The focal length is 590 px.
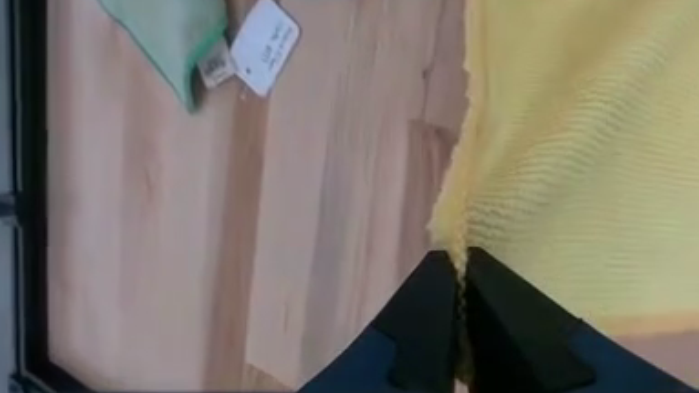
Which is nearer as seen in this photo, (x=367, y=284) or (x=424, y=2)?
(x=424, y=2)

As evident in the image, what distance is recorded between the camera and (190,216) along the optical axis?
404 mm

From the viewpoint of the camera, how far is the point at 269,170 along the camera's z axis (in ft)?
1.166

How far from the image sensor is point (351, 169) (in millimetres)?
321

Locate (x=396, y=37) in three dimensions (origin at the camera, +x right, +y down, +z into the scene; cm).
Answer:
(2.4, -7.9, 29.0)

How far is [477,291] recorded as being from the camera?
0.086 m

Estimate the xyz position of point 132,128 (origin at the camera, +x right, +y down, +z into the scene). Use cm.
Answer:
(-15.0, -4.7, 42.2)

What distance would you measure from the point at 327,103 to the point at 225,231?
11.9 cm

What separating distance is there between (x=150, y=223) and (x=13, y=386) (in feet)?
0.796

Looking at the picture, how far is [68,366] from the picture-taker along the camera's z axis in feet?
1.746

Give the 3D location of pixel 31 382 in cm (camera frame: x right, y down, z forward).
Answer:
(-27.0, 15.9, 53.3)

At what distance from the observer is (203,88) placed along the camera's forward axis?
14.71 inches

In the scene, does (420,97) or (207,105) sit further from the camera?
(207,105)

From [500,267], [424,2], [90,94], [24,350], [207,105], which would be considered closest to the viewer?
[500,267]

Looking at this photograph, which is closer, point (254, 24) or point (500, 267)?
point (500, 267)

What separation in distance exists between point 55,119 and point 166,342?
193 millimetres

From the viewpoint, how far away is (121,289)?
1.531 ft

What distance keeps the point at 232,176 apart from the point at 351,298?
10.8 cm

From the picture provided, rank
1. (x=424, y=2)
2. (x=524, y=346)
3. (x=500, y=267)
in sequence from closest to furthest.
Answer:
(x=524, y=346), (x=500, y=267), (x=424, y=2)

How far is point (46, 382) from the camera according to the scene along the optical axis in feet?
1.727

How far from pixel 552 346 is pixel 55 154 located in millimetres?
490

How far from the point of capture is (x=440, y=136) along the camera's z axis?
0.286 meters
